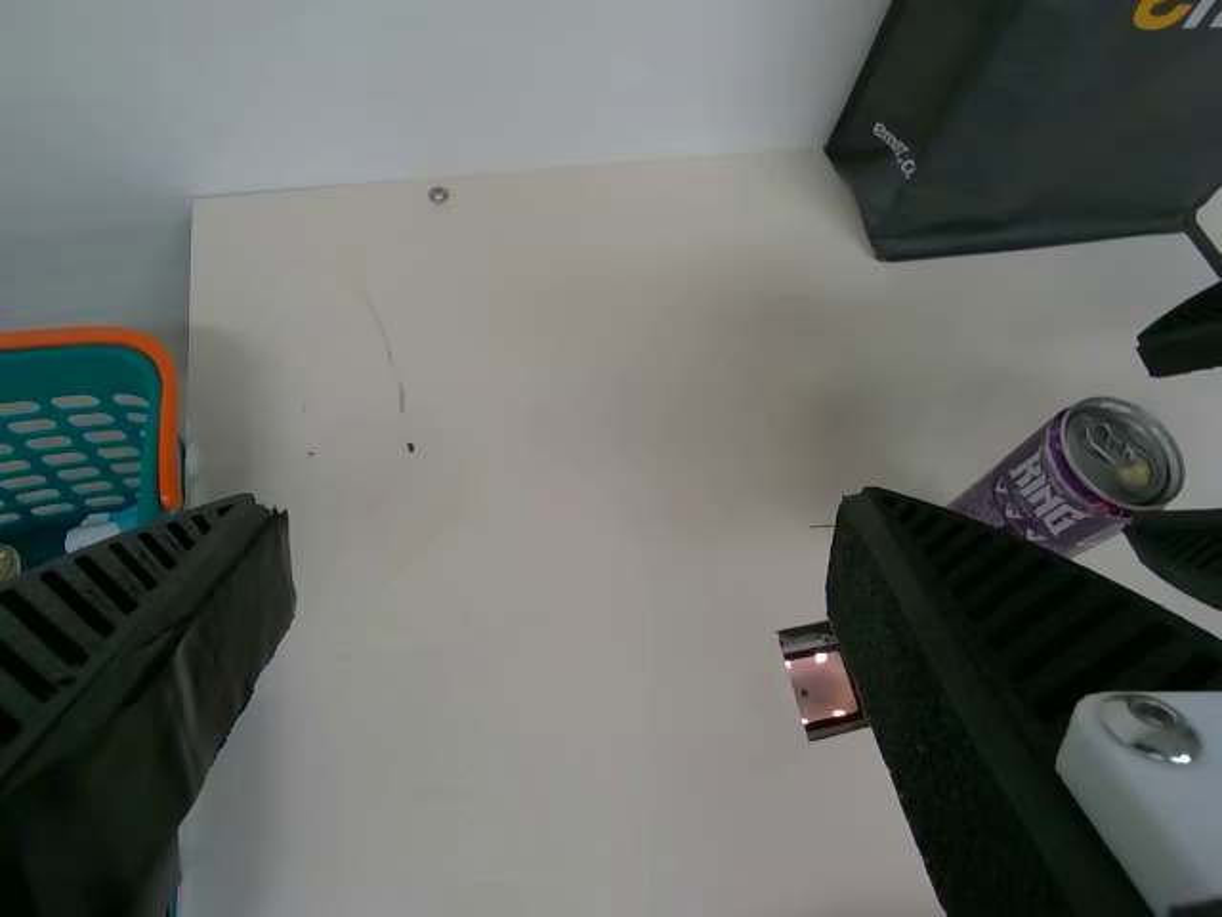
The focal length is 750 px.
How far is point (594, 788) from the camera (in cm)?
37.4
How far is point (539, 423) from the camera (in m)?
0.464
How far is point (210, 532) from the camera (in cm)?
10.1
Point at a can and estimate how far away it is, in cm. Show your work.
Pixel: (1100, 467)
Opposite edges: (1030, 435), (1114, 535)
Size in pixels = √((1114 - 1030)² + (535 - 435)²) = 131 px
Real size ≈ 5.4 cm
Distance = focal length · real size / size in pixels = 750 · 5.4 / 131 = 30.9 cm
